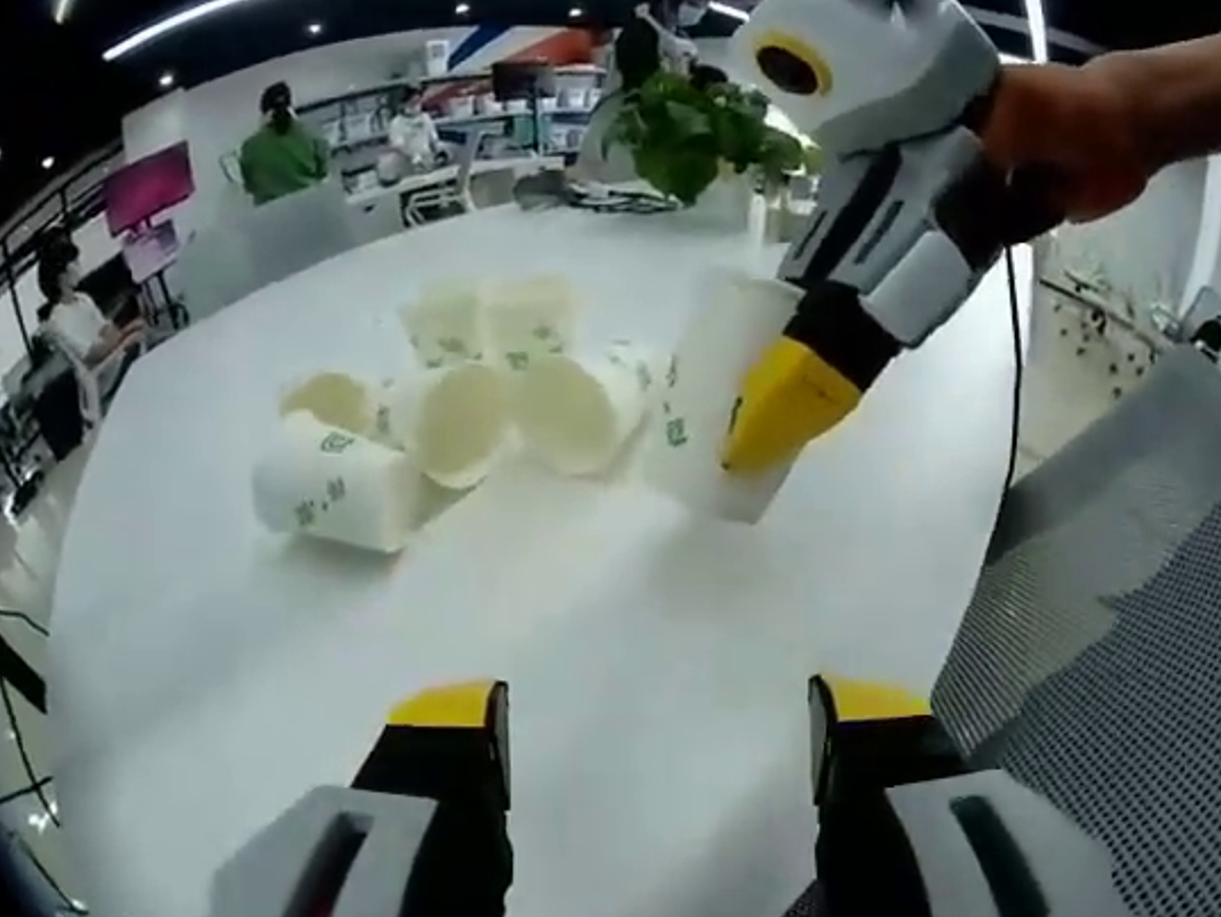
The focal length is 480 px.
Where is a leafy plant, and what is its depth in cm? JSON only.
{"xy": [681, 130], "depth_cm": 61.9}
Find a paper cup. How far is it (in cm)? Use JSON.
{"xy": [738, 318], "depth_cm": 15.4}
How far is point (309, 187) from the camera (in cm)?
74.9
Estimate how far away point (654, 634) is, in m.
0.203
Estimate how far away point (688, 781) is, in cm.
15.1
